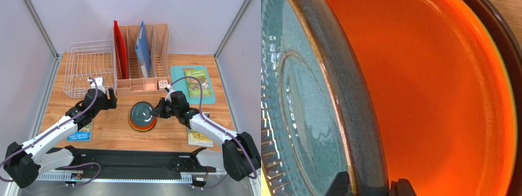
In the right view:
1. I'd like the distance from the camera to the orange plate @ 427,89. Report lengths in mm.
191
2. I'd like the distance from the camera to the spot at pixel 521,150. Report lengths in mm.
171
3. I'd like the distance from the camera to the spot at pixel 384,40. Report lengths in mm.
199
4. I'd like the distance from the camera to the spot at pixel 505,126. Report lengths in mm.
165
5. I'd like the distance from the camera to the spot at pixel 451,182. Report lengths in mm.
188
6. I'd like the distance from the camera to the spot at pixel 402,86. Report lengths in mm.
198
